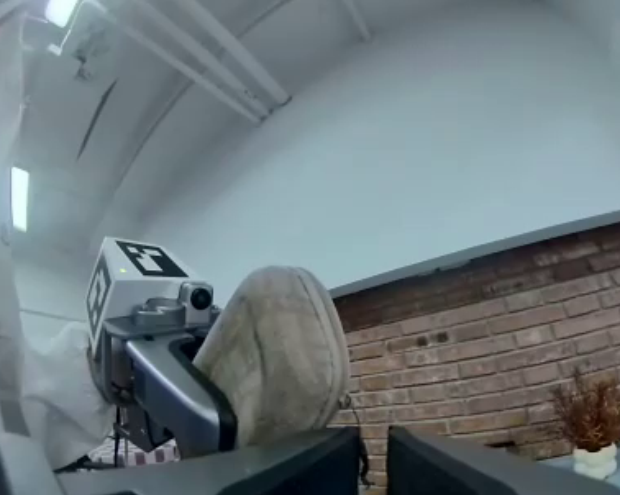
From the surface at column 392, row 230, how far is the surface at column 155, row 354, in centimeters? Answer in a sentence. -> The vector from the surface at column 392, row 230 to the surface at column 155, row 354 has a length of 77.7 cm.
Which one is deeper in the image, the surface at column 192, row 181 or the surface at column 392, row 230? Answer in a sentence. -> Of the surface at column 392, row 230 and the surface at column 192, row 181, the more remote from the camera is the surface at column 192, row 181.
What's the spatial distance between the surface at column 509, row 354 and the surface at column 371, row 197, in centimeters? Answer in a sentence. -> The actual distance between the surface at column 509, row 354 and the surface at column 371, row 197 is close to 72.5 cm.
